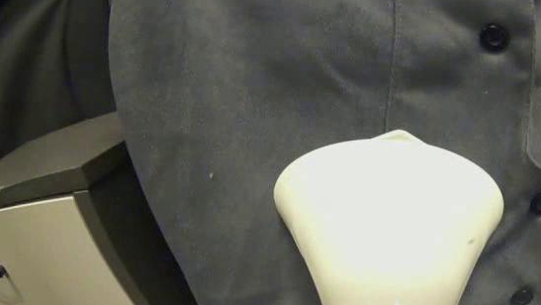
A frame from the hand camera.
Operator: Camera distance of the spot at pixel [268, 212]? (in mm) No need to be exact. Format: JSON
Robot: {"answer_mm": 172}
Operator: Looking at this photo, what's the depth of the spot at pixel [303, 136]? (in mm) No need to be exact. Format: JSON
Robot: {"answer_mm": 161}
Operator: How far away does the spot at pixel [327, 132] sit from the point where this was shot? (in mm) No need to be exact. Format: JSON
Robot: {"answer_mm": 158}
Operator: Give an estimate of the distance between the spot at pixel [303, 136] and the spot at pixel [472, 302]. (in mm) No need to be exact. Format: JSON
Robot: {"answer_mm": 156}
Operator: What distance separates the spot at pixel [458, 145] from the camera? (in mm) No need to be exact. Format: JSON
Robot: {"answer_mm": 140}
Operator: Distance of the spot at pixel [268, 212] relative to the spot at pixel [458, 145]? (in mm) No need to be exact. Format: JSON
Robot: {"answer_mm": 108}
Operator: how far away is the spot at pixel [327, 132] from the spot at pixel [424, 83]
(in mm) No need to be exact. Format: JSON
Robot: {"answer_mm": 55}
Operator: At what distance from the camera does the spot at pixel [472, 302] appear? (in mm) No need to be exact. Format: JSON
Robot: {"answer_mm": 147}
